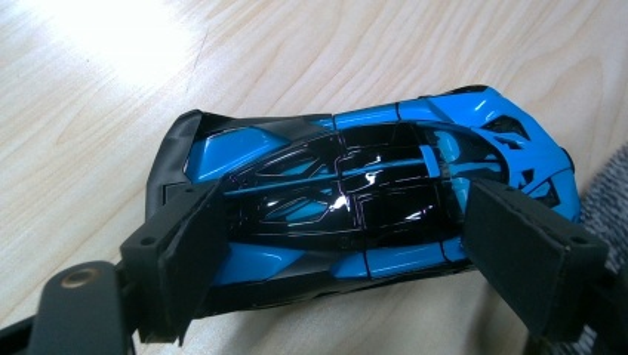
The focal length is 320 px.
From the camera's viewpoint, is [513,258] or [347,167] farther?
[347,167]

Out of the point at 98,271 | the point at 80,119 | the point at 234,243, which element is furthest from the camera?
the point at 80,119

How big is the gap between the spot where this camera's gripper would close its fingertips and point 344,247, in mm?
21

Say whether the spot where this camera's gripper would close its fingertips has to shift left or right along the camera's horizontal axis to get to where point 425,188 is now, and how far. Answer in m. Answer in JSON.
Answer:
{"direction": "right", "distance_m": 0.024}

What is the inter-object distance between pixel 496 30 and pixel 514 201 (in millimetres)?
141

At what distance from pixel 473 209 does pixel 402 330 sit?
0.054 metres

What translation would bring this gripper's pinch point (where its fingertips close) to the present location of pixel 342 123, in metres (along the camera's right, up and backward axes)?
(0.000, 0.026, -0.005)

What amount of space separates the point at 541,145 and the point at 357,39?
101 millimetres

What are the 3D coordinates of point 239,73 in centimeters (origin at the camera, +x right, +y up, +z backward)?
(-3.7, 5.3, -16.2)

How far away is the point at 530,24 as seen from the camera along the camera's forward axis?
6.84 inches

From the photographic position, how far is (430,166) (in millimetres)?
101

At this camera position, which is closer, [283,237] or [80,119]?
[283,237]

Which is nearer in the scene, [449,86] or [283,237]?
[283,237]

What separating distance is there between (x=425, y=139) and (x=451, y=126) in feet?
0.052

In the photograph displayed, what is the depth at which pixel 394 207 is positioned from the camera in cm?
9.8

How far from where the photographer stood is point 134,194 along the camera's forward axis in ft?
0.445

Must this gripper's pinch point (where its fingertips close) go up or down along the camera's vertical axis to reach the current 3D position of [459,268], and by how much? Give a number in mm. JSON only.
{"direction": "down", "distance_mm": 23}

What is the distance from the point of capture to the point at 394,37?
0.171 m

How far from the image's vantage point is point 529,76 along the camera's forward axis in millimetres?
159

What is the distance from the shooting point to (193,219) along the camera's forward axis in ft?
0.232

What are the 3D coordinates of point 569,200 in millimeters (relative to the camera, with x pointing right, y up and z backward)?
(91, -8, -113)

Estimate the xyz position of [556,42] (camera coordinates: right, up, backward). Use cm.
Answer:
(12.9, 7.1, -16.8)

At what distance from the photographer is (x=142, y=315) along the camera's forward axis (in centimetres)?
6.2

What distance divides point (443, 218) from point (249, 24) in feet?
0.476

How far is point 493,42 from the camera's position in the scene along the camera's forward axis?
0.553 ft

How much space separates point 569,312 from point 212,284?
78 mm

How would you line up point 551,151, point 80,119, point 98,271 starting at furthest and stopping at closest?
1. point 80,119
2. point 551,151
3. point 98,271
